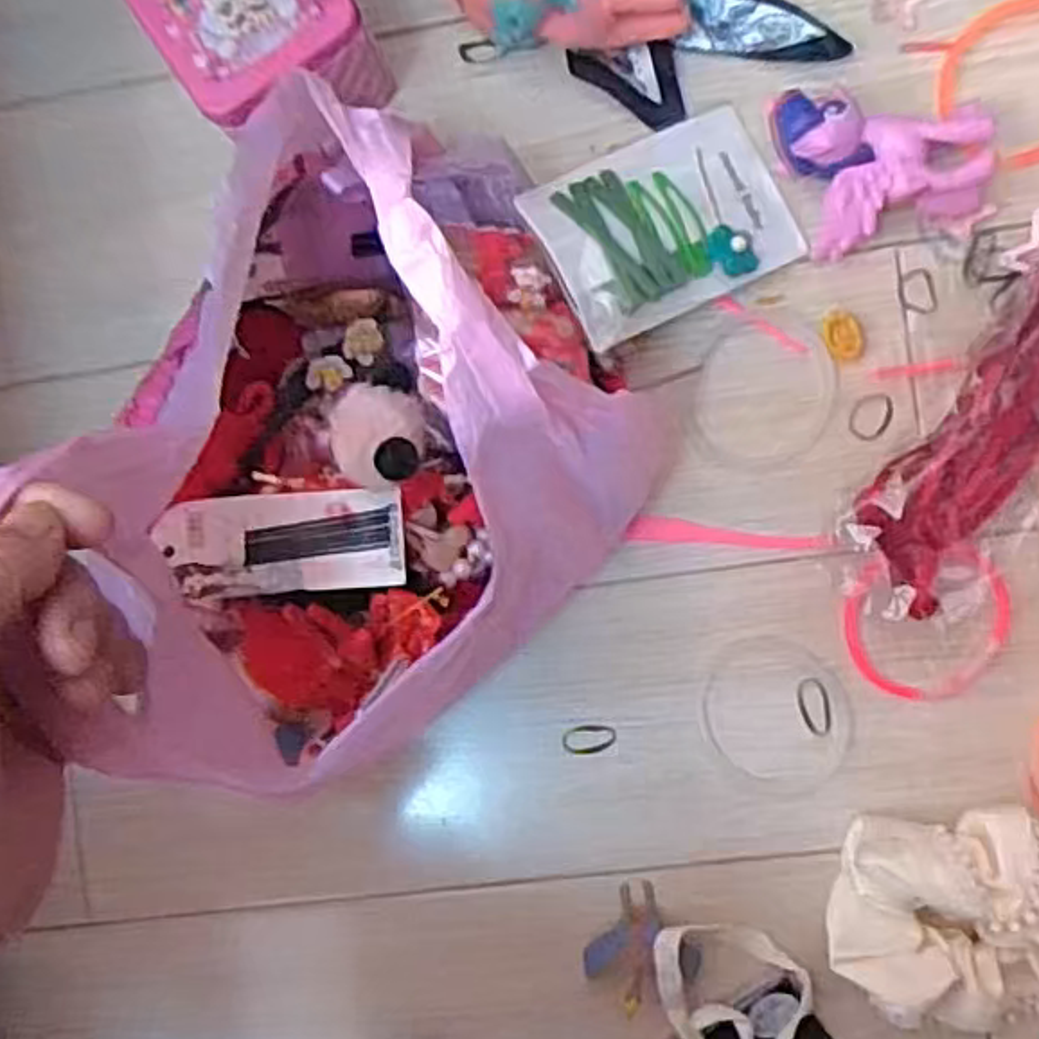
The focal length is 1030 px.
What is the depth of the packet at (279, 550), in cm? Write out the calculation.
Opposite edges: (157, 549), (404, 534)
Actual size ≈ 9.5 cm
Apparent size = sqrt((404 - 157)^2 + (549 - 534)^2) = 247 px
Distance from the camera = focal length * actual size / apparent size = 1030 * 9.5 / 247 = 39.6 cm
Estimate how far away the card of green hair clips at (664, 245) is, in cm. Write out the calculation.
Opposite edges: (560, 277), (773, 173)
Actual size ≈ 10.0 cm
Apparent size = sqrt((773 - 560)^2 + (277 - 173)^2) = 237 px
Distance from the camera = focal length * actual size / apparent size = 1030 * 10.0 / 237 = 43.5 cm
